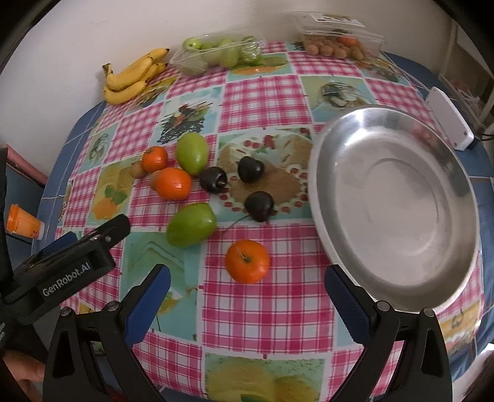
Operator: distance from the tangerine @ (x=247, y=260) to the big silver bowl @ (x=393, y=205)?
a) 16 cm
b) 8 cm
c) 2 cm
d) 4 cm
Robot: a
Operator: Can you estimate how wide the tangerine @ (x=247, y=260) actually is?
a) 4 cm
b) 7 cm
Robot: a
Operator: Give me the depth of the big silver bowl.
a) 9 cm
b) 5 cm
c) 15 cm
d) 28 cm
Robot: c
